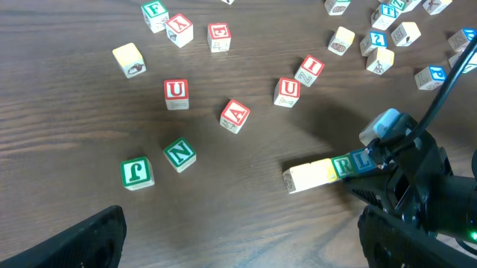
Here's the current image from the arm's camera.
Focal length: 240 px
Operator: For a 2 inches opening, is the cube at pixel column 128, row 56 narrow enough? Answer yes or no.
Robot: yes
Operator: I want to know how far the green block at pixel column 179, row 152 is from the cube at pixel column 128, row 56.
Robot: 6.0 inches
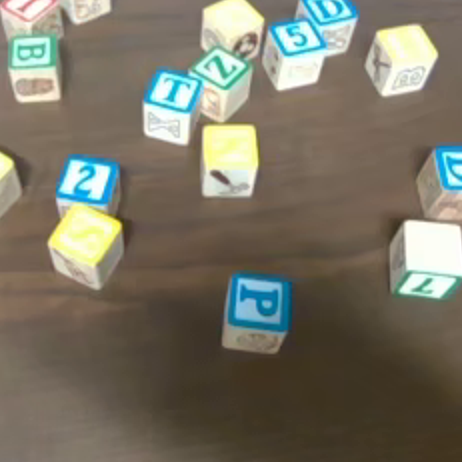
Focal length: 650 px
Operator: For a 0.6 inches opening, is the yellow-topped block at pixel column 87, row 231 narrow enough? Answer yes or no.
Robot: no
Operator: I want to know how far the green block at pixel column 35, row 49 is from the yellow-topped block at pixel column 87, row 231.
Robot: 5.5 inches
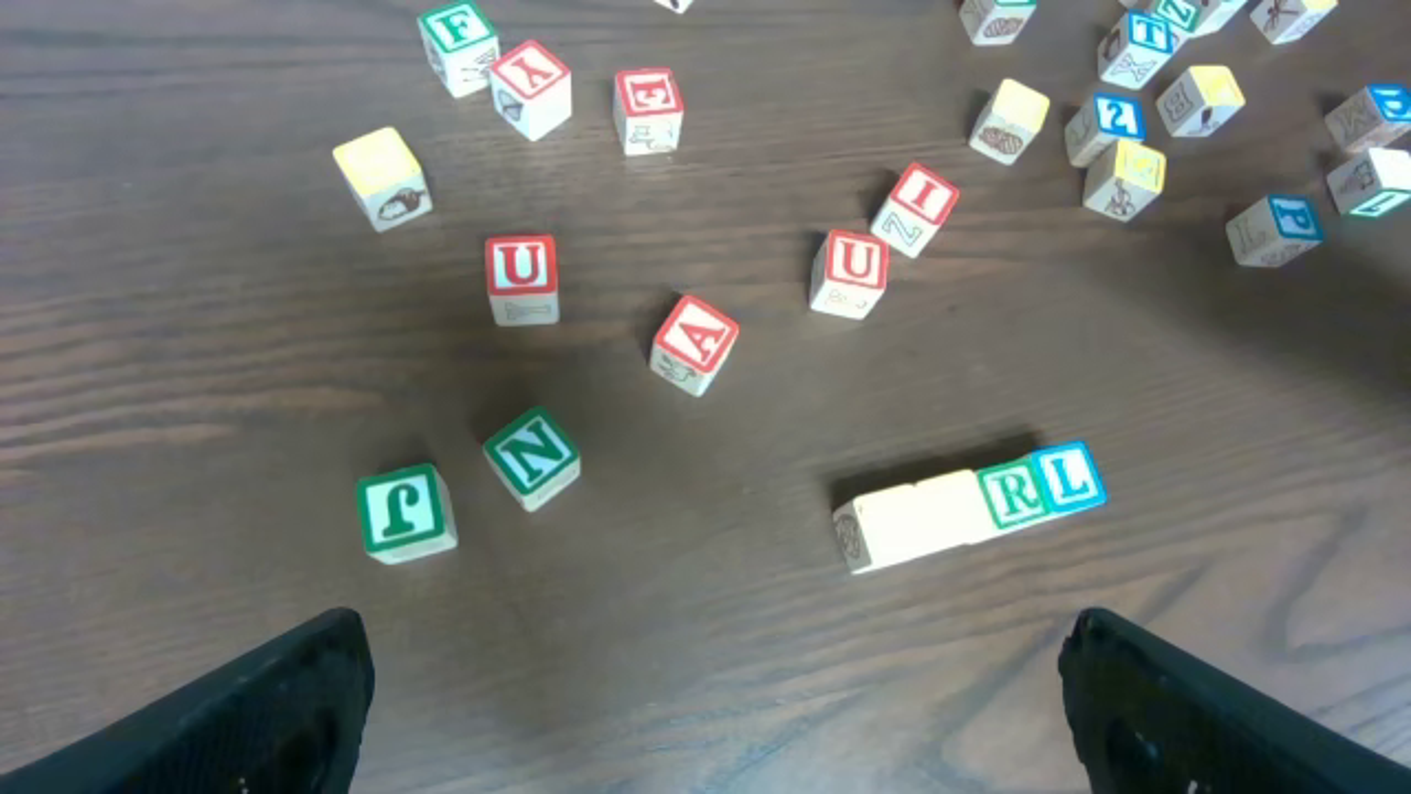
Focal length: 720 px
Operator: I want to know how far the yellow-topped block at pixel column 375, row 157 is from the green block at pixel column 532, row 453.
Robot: 6.2 inches
